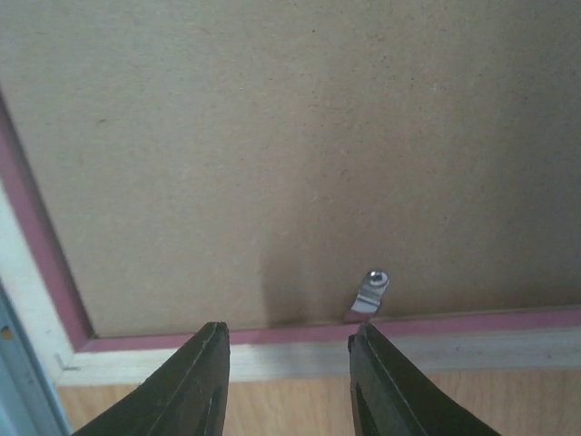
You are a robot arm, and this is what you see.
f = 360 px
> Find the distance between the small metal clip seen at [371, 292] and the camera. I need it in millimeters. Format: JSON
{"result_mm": 113}
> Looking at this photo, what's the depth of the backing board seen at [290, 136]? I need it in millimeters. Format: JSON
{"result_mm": 103}
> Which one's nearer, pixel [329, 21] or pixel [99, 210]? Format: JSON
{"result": "pixel [329, 21]"}
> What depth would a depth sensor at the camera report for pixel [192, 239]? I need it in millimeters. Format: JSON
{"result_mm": 117}
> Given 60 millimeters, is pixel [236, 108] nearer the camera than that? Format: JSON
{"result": false}
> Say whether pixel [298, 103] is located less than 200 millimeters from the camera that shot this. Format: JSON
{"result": true}
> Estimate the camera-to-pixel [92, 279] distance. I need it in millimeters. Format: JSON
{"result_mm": 125}
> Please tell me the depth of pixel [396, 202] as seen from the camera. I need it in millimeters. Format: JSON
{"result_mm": 106}
